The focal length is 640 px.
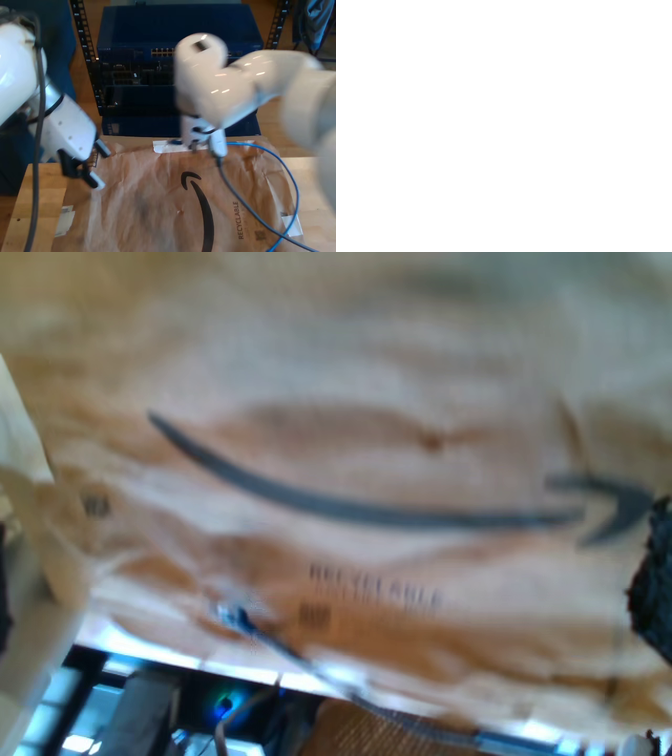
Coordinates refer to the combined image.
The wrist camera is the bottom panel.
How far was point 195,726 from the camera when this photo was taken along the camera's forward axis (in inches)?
65.61

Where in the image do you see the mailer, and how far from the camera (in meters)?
(368,462), 0.348 meters

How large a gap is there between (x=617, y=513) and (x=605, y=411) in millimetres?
67

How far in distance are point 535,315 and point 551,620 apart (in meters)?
0.21

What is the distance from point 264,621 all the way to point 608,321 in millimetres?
318

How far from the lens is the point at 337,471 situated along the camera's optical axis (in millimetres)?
358

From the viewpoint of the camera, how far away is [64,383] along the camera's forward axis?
13.89 inches

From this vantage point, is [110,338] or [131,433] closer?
[110,338]

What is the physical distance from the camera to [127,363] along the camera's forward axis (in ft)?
1.09

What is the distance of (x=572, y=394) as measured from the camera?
0.29 m

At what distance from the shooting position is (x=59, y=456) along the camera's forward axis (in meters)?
0.40

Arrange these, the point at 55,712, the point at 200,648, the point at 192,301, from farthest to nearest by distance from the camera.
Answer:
1. the point at 55,712
2. the point at 200,648
3. the point at 192,301

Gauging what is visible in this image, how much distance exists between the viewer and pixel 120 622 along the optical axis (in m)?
0.54

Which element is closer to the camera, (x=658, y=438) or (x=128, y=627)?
(x=658, y=438)

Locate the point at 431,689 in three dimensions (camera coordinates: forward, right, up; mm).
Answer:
(481, 73, -136)

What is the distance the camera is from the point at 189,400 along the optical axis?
34.1cm

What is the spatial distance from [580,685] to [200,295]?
1.143 feet

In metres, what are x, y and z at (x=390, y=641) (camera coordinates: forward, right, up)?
(0.464, 0.041, -0.096)
